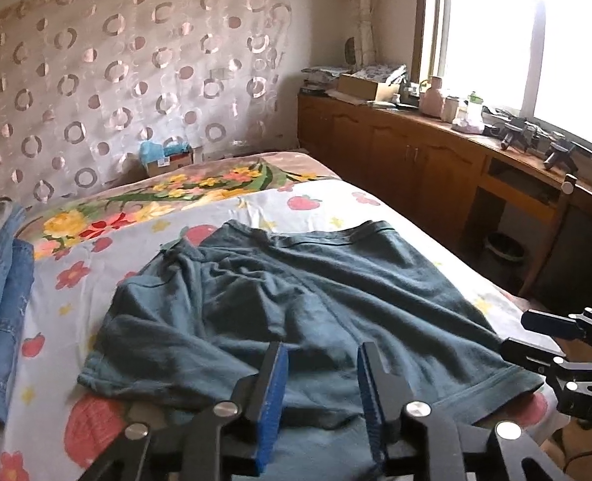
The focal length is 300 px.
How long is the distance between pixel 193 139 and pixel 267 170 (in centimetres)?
89.1

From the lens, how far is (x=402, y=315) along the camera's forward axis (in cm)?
25.0

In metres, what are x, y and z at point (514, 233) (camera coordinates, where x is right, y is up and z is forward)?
(1.176, 0.070, 1.337)

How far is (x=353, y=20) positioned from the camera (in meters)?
1.763

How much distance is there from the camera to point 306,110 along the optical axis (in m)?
2.085

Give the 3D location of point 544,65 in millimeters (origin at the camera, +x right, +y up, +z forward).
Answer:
(1234, 977, 968)

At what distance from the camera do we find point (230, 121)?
76.46 inches

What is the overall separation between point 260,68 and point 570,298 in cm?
209.6

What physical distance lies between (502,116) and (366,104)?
0.761 meters

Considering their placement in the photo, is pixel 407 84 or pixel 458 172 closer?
pixel 458 172

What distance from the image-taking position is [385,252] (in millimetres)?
334

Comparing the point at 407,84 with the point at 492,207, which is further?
the point at 407,84

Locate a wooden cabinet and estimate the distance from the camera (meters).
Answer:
[426,159], 1.337 meters

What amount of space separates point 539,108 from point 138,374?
1.839m

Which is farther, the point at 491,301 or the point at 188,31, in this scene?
the point at 188,31

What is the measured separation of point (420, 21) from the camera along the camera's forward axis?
1.422 meters

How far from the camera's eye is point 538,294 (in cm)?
63.9

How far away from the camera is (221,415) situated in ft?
0.222
